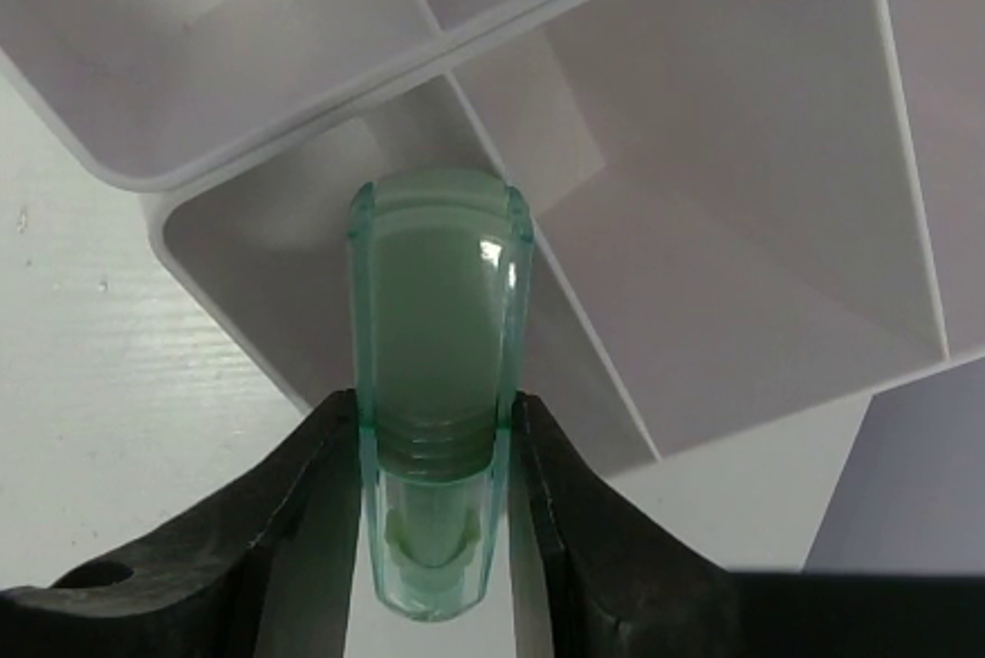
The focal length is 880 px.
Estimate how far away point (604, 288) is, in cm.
21.3
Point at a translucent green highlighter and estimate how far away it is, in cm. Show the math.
Location: (440, 239)
Opposite edges: (357, 395), (514, 395)
Span in pixels = 514 - 357 = 157 px
Real span ~ 2.4 cm
Distance = focal length * real span / span in pixels = 880 * 2.4 / 157 = 13.5 cm
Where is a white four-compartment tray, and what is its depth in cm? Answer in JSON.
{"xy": [799, 39], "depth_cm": 13.2}
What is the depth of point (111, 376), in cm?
21.3
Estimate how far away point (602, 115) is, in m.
0.223
